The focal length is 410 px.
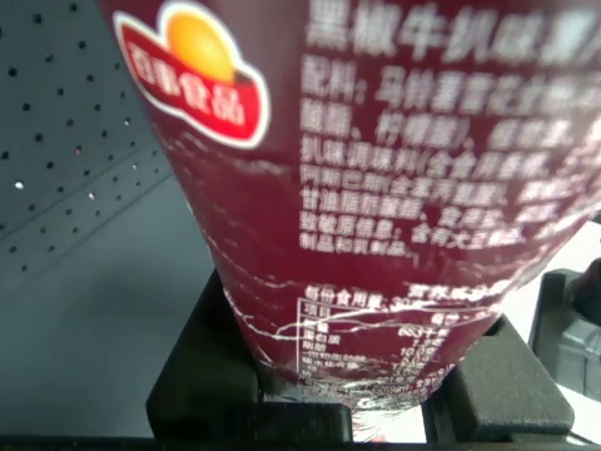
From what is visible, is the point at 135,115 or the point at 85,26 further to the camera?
the point at 135,115

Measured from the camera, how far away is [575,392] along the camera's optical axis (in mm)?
506

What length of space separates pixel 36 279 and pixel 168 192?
147 mm

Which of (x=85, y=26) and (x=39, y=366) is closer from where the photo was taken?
(x=85, y=26)

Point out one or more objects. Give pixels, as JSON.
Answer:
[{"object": "maroon chip can", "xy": [403, 188]}]

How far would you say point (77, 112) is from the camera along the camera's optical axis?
298mm

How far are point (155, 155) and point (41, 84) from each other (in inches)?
5.57

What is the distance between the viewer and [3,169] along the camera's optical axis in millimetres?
268

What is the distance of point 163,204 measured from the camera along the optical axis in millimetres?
424

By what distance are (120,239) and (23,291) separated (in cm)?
9.1

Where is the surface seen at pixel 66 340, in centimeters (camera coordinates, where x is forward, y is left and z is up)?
(34.8, 20.1, -9.8)

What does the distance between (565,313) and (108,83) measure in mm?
643

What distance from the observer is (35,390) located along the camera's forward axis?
33.2 cm

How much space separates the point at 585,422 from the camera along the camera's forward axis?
47.6 cm

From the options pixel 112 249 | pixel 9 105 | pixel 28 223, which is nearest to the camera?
pixel 9 105

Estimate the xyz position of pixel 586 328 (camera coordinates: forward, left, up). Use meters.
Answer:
(0.567, -0.402, -0.145)

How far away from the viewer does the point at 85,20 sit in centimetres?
26.9

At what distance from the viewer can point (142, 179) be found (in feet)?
1.31
